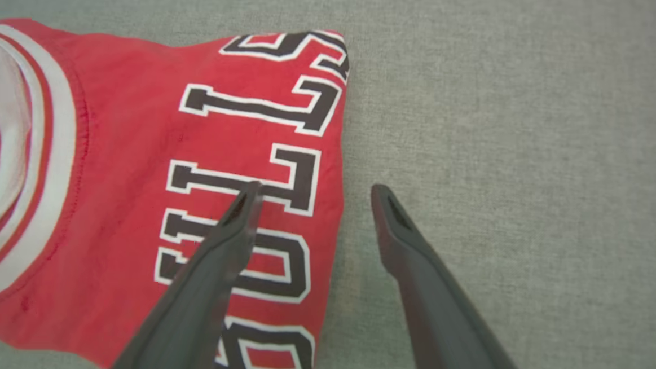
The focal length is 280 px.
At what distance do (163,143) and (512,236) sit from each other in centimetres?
16.3

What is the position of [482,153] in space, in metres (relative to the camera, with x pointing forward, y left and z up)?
(0.138, -0.077, 0.015)

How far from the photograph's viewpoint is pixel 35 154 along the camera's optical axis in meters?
0.11

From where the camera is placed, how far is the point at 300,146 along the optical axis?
4.40 inches

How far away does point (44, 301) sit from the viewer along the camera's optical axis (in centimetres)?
11.5

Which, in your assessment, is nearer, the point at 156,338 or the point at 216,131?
the point at 156,338

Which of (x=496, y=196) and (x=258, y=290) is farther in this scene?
(x=496, y=196)

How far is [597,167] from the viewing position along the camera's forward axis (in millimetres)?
134

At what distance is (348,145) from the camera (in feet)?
0.47

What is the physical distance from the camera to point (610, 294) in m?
0.13

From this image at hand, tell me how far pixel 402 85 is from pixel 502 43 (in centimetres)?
6.1

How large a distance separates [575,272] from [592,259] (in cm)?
1.1

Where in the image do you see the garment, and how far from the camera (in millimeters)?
(128, 189), 113 millimeters

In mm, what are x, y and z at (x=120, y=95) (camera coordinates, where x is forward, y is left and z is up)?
(121, 97, 42)

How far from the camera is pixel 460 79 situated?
5.71 inches

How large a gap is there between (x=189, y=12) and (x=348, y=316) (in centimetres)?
20.1

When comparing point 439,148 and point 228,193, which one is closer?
point 228,193

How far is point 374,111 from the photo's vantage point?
0.14 m
